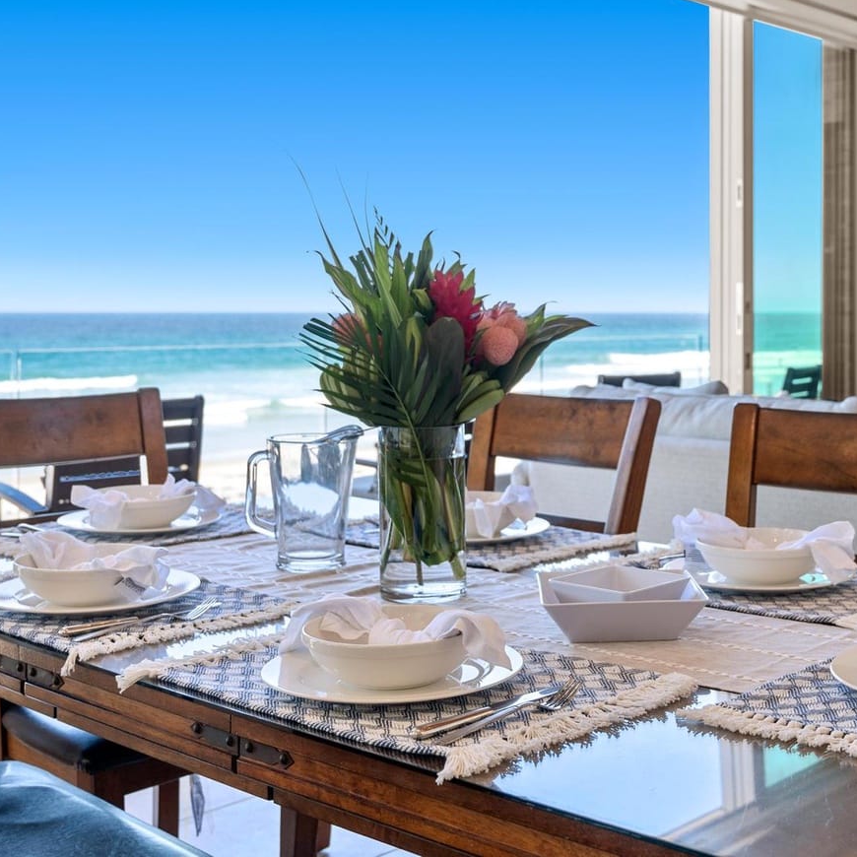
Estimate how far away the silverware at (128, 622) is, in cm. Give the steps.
Edges: (61, 635), (219, 606)
Real size ~ 16.7 cm
Size in the image = sqrt((219 - 61)**2 + (635 - 606)**2) = 161 px
Focal length ~ 1310 px
Distance = focal length * real size / size in the image = 1310 * 16.7 / 161 = 135.9 cm
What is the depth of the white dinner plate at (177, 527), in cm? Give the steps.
Edges: (54, 522), (222, 516)
Real size ~ 24.9 cm
Size in the image = sqrt((222 - 54)**2 + (522 - 516)**2) = 168 px
Distance = focal length * real size / size in the image = 1310 * 24.9 / 168 = 194.2 cm
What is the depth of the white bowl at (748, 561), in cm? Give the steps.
Edges: (701, 556), (813, 556)
Real size ~ 13.3 cm
Size in the image = 813 - 701 = 112 px
Distance = focal length * real size / size in the image = 1310 * 13.3 / 112 = 155.6 cm
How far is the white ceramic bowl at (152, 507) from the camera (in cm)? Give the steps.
Edges: (121, 508), (191, 505)
Real size ~ 10.3 cm
Size in the image = sqrt((191 - 121)**2 + (508 - 505)**2) = 70 px
Distance = focal length * real size / size in the image = 1310 * 10.3 / 70 = 192.8 cm
